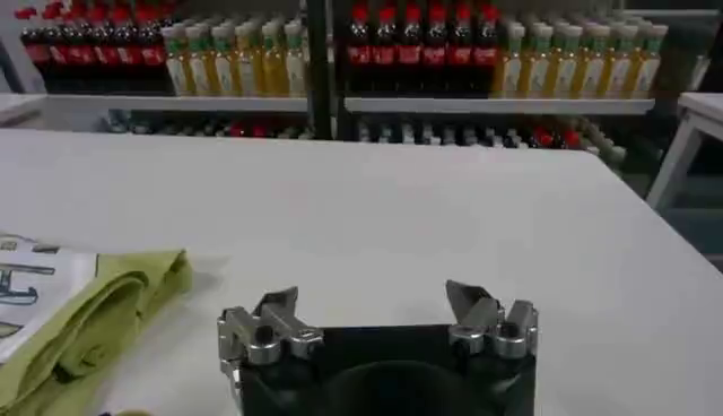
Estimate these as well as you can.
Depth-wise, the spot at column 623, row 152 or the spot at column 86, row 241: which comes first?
the spot at column 86, row 241
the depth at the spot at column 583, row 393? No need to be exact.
about 26 centimeters
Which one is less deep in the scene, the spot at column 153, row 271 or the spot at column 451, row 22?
the spot at column 153, row 271
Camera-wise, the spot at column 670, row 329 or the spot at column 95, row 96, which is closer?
the spot at column 670, row 329
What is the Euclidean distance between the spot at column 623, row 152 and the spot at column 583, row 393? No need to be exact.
about 113 centimeters
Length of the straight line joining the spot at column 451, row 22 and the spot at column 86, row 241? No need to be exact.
about 100 centimeters
